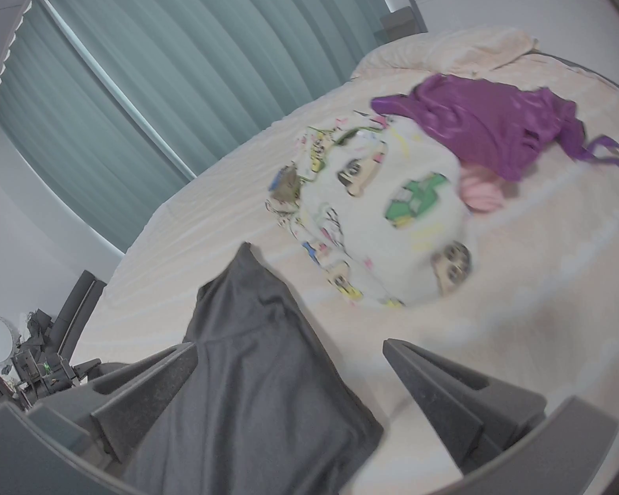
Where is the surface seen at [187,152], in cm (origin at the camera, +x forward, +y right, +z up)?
(127.5, -90.4, 72.2)

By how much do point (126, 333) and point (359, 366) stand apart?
525mm

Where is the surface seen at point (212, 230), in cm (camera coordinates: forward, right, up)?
(43.8, -22.5, 3.9)

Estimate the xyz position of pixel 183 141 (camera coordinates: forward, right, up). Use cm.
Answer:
(121.0, -90.7, 78.2)

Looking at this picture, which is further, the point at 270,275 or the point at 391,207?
the point at 270,275

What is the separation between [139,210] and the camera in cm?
154.6

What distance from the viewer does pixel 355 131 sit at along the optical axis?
0.189 meters

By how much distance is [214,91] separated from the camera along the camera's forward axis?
1023 millimetres

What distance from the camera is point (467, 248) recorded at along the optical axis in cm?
13.3

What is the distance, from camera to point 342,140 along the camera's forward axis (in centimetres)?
19.5

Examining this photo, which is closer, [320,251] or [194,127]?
[320,251]

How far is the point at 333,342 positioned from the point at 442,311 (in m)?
0.092

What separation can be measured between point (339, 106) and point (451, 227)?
649 millimetres

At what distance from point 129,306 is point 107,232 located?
7.062 ft

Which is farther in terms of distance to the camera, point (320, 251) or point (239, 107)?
point (239, 107)

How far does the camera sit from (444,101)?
136 mm

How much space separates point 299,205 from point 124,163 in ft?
6.199

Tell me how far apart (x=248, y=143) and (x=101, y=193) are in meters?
1.717

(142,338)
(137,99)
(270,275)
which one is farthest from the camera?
(137,99)

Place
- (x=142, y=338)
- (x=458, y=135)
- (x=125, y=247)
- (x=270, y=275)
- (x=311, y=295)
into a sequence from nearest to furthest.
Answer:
(x=458, y=135) → (x=311, y=295) → (x=270, y=275) → (x=142, y=338) → (x=125, y=247)

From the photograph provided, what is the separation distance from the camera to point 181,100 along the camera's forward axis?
39.75 inches

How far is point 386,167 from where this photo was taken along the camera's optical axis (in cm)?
15.0

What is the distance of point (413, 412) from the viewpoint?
109 millimetres
